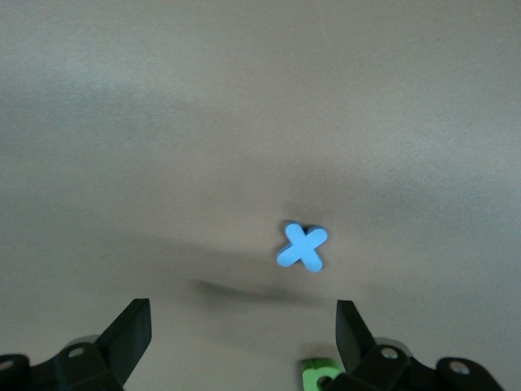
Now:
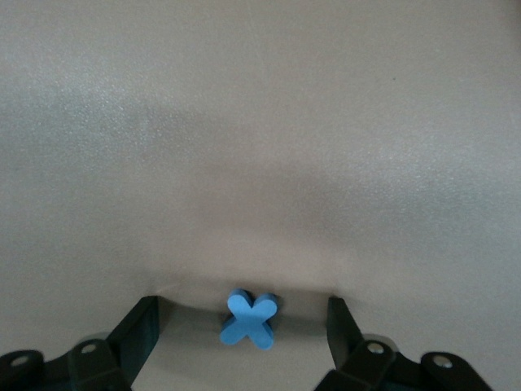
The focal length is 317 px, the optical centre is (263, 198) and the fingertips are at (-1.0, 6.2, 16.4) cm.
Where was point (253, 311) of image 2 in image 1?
[307, 238]
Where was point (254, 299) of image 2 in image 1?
[306, 229]
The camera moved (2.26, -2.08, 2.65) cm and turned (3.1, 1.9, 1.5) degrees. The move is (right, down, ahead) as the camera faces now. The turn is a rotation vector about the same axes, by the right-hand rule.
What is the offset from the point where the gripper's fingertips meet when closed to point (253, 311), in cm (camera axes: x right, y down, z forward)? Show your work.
In image 1: (307, 238)
Lens distortion: small
With the camera's turn undone = (307, 238) rotated by (-3.1, -1.9, -1.5) degrees = (298, 254)
Parallax in y = 254 - 311 = -57 px
Pixels from centre = 254 - 198 = 56 px
Depth = (focal length * move down - pixels from centre * move ahead) / parallax = (317 * (-2.08) - 56 * 2.65) / (-57) = (-659.36 - 148.4) / (-57) = -807.76 / (-57) = 14.2 cm
Right of the camera = (x - centre x) * depth / focal length = (253 - 263) * 14.2 / 317 = -0.4 cm
Down from the camera = (y - centre y) * depth / focal length = (311 - 198) * 14.2 / 317 = 5.1 cm
Offset = (right, down, depth) - fingertips = (-0.4, 5.1, 14.2) - (-1.0, 6.2, 16.4) = (0.6, -1.1, -2.2) cm
Between the fingers? maybe
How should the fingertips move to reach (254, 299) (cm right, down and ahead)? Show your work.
In image 1: (306, 229)
Lens distortion: small
With the camera's turn undone = (306, 229) rotated by (-3.1, -1.9, -1.5) degrees = (297, 245)
Parallax in y = 245 - 299 = -54 px
Pixels from centre = 245 - 198 = 47 px
Depth = (focal length * move down - pixels from centre * move ahead) / parallax = (317 * (-2.08) - 47 * 2.65) / (-54) = (-659.36 - 124.55) / (-54) = -783.91 / (-54) = 14.5 cm
Right of the camera = (x - centre x) * depth / focal length = (254 - 263) * 14.5 / 317 = -0.4 cm
Down from the camera = (y - centre y) * depth / focal length = (299 - 198) * 14.5 / 317 = 4.6 cm
Offset = (right, down, depth) - fingertips = (-0.4, 4.6, 14.5) - (-1.0, 6.2, 16.4) = (0.6, -1.6, -1.9) cm
Between the fingers? maybe
